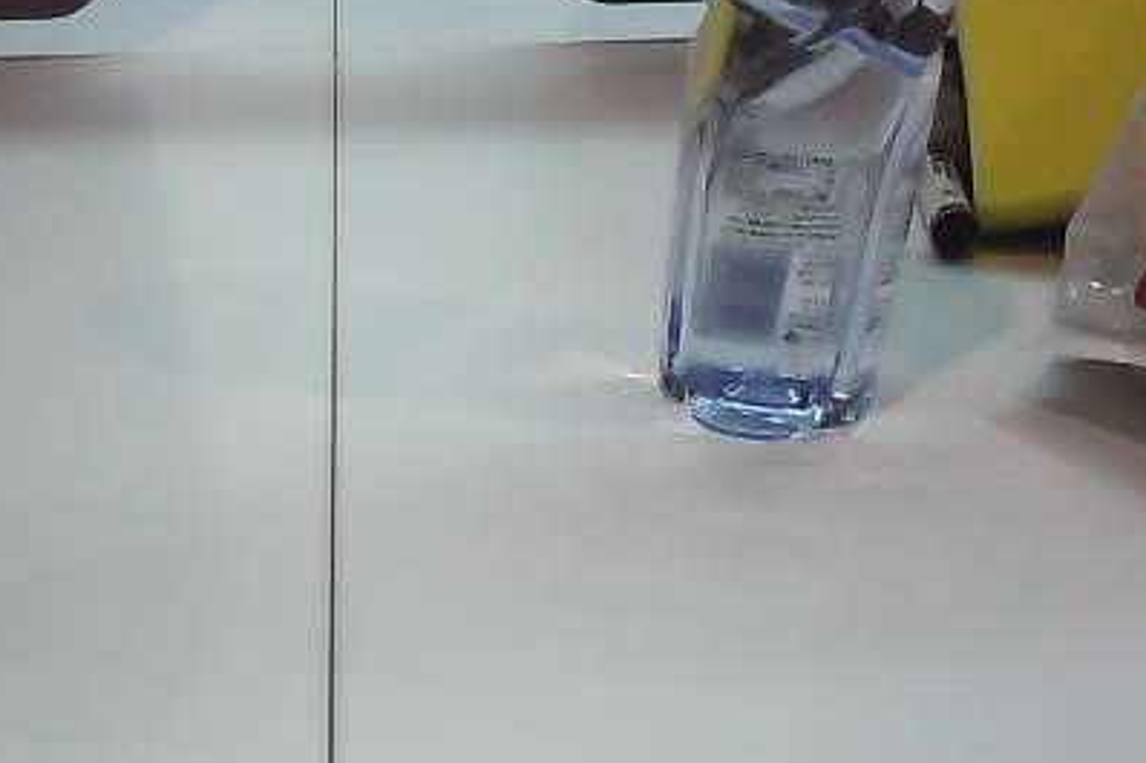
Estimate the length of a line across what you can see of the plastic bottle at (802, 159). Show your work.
Real size: about 6.0 cm
Opposite edges: (681, 148), (921, 171)
Size in pixels = sqrt((921 - 681)^2 + (171 - 148)^2) = 241 px
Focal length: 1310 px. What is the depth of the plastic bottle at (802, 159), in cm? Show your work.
Depth = focal length * real size / size in pixels = 1310 * 6.0 / 241 = 32.6 cm
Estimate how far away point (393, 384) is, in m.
0.396
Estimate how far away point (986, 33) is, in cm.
45.3
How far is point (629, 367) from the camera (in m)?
0.405
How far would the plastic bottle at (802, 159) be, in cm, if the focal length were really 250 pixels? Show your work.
Depth = focal length * real size / size in pixels = 250 * 6.0 / 241 = 6.2 cm
